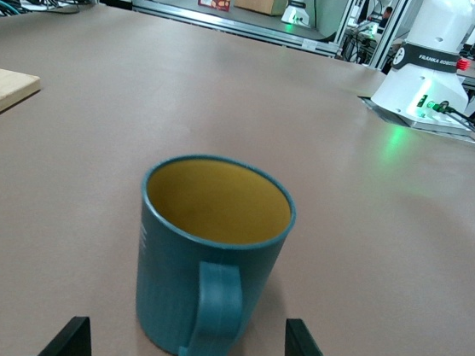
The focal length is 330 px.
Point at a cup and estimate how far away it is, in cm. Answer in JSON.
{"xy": [217, 217], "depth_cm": 21.5}
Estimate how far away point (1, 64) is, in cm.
53.9
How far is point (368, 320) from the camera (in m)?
0.245
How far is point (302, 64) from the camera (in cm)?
110.5
